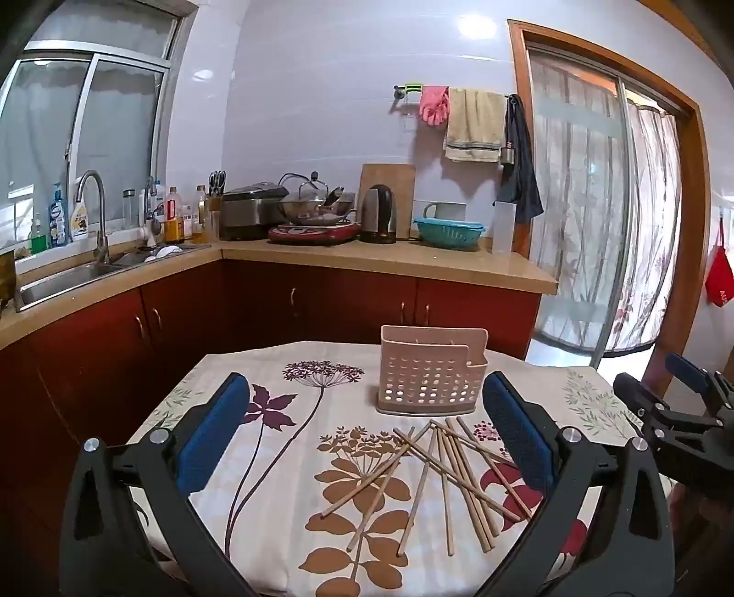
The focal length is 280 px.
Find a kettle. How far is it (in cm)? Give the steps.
Position in the image: (378, 202)
Endpoints: (360, 212), (396, 214)
Span in pixels = √((396 - 360)² + (214 - 212)²) = 36 px
Actual span ≈ 14.1 cm
Distance from the camera = focal length · actual span / span in pixels = 280 · 14.1 / 36 = 109.7 cm
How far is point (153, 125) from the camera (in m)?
1.007
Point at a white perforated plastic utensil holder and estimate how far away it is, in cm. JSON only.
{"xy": [431, 369], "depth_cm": 42.7}
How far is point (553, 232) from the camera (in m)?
1.268
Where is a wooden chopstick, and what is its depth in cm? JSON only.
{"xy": [510, 490], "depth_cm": 28.3}
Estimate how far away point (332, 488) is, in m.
0.308
